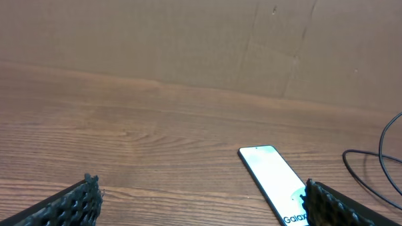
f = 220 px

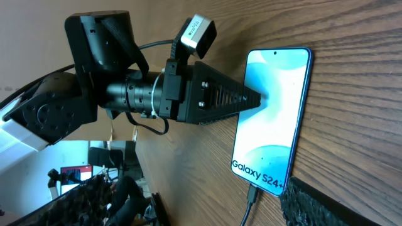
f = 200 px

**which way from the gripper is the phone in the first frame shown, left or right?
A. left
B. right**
B. right

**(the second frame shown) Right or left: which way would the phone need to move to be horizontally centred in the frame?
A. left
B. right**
A. left

